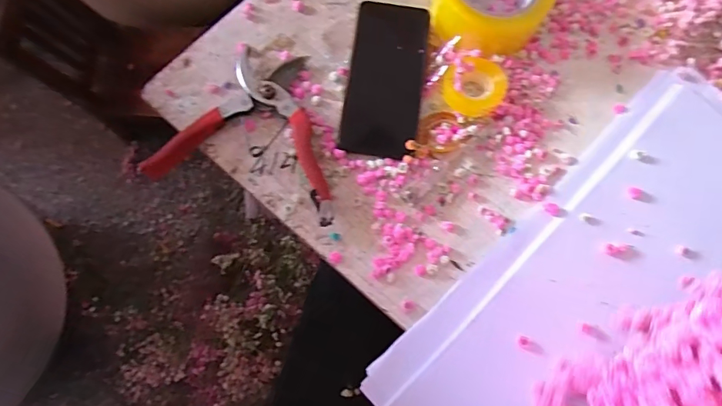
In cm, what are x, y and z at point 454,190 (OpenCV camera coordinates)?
(8.9, -1.2, 44.1)

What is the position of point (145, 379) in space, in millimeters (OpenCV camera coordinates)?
(-429, 352, 927)

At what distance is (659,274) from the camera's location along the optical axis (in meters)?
0.418

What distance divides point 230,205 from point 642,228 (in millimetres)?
868

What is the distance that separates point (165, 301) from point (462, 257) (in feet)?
2.578

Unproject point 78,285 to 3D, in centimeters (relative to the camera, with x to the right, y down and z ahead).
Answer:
(-62.8, 18.4, 103.2)

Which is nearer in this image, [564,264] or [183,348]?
[564,264]

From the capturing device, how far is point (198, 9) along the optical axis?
1067mm

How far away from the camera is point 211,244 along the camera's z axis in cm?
103.1

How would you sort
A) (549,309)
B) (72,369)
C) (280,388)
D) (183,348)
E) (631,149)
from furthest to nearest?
(72,369) > (183,348) > (280,388) > (631,149) > (549,309)

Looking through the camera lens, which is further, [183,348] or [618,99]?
[183,348]

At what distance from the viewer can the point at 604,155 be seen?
1.497ft

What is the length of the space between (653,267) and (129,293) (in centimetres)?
99.7

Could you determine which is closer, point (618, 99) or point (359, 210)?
point (359, 210)

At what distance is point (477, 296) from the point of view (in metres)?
0.411

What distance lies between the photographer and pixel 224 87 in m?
0.462

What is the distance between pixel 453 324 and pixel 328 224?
14.0 centimetres

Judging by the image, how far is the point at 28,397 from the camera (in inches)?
36.74

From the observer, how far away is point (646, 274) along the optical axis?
41.7cm

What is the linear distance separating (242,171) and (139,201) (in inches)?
29.48

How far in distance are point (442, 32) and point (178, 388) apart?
868 millimetres

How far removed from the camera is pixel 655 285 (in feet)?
1.357

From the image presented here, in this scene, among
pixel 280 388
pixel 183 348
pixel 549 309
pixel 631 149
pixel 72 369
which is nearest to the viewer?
pixel 549 309
